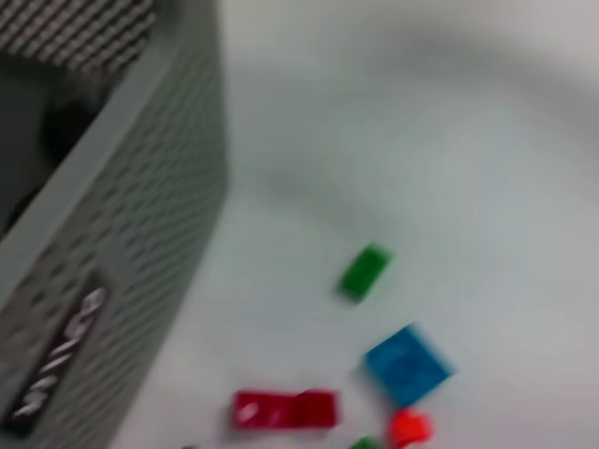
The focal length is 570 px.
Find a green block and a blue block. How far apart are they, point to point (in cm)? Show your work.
Green block: at (362, 273), depth ≈ 31.4 cm
Blue block: at (402, 364), depth ≈ 28.7 cm
Offset in the image plane ≈ 4.6 cm
Depth offset = 31.4 - 28.7 = 2.7 cm
Distance = sqrt(offset in the image plane^2 + depth offset^2) = sqrt(4.6^2 + 2.7^2) = 5.3 cm
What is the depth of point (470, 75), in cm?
42.1
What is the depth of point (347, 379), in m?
0.29
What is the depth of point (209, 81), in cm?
25.4
